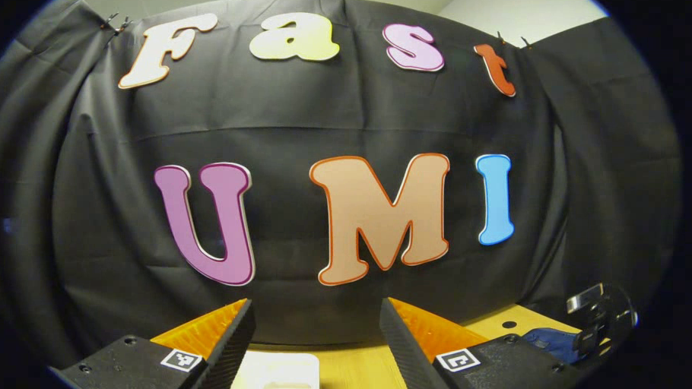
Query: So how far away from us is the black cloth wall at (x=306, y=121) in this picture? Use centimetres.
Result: 53.6
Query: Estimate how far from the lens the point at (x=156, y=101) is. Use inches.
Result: 17.8
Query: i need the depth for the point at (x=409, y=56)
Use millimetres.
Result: 644
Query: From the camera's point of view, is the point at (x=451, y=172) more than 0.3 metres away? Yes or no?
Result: Yes.
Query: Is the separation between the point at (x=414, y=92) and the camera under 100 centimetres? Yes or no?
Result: Yes.
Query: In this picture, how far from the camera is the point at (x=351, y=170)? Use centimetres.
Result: 53.9
